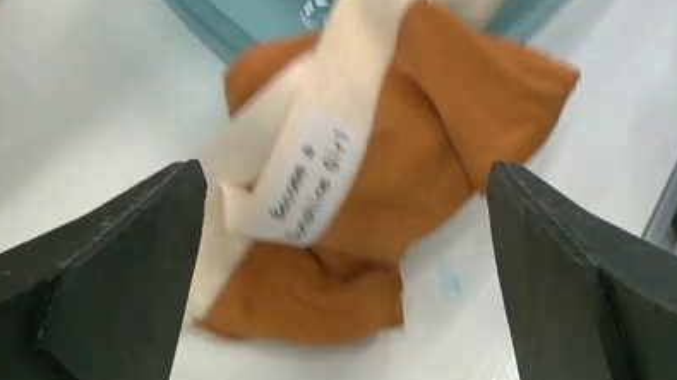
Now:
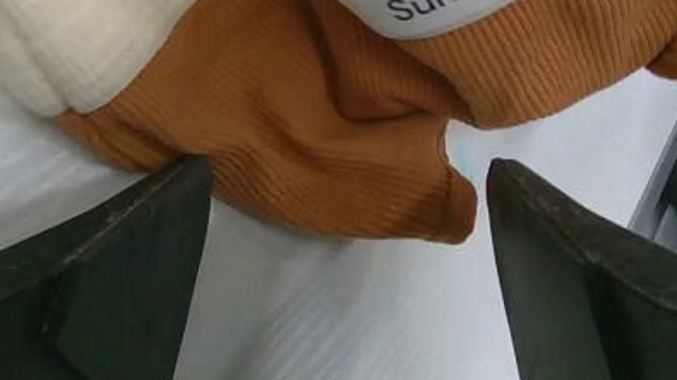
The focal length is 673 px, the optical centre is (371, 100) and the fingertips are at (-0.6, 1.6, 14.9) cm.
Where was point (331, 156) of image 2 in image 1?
[325, 304]
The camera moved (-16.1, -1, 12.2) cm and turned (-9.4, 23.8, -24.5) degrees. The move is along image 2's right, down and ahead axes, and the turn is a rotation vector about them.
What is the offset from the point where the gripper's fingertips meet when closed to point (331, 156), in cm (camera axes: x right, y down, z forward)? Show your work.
In image 1: (325, 304)
Lens distortion: small
Without the rotation = (325, 304) rotated by (9.4, -23.8, 24.5) degrees = (-38, 106)
Disparity in x = -38 − 331 = -369 px
Pixels from centre = -38 − 371 = -409 px
Depth = (focal length × move right − pixels from centre × move ahead) ÷ disparity = (673 × (-16.1) − (-409) × 12.2) ÷ (-369) = (-10835.3 − (-4989.8)) ÷ (-369) = -5845.5 ÷ (-369) = 15.8 cm
Right of the camera = (x − centre x) × depth ÷ focal length = (331 − 371) × 15.8 ÷ 673 = -0.9 cm
Down from the camera = (y − centre y) × depth ÷ focal length = (156 − 100) × 15.8 ÷ 673 = 1.3 cm
Offset = (right, down, depth) − fingertips = (-0.9, 1.3, 15.8) − (-0.6, 1.6, 14.9) = (-0.3, -0.3, 0.9) cm
Between the fingers? maybe
